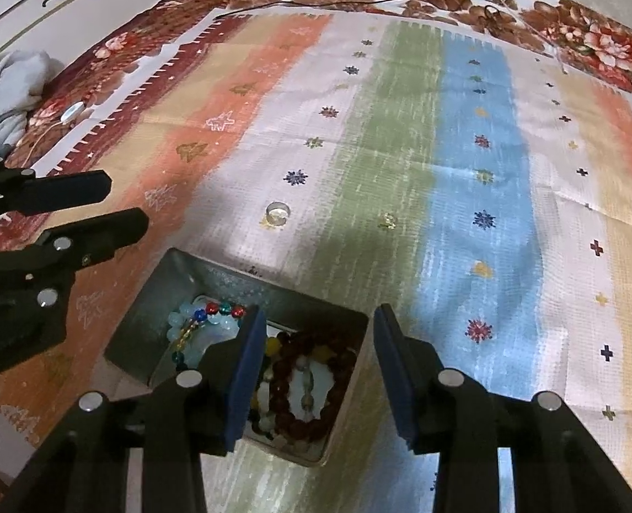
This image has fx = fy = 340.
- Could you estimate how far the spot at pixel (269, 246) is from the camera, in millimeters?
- 293 mm
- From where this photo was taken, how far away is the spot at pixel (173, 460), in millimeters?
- 53 mm
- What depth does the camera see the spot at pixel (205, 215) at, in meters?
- 0.312 m
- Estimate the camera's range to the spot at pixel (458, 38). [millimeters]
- 505 mm
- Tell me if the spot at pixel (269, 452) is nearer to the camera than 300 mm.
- Yep
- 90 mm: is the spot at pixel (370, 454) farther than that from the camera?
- Yep
